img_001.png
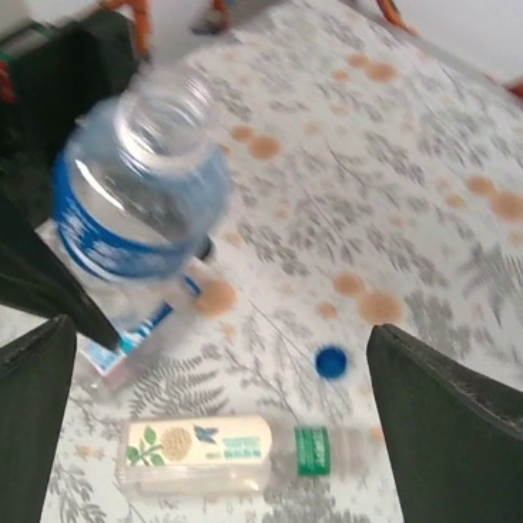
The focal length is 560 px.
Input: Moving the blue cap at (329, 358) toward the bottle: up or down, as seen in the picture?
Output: Down.
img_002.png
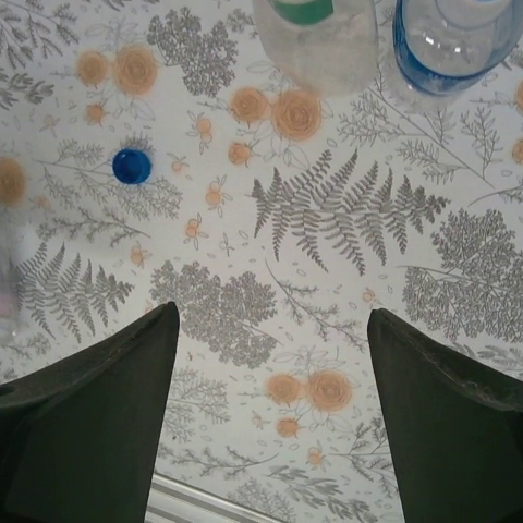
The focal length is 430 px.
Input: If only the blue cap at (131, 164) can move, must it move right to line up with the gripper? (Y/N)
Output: Y.
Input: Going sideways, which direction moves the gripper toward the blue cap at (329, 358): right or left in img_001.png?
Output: Right.
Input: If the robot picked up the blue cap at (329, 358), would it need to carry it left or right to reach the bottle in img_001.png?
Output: Left.
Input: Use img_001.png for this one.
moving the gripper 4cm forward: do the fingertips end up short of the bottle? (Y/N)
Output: Y.
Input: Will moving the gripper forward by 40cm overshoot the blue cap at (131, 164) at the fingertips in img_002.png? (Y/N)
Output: Y.
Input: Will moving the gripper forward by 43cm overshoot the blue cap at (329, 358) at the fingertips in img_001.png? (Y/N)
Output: Y.
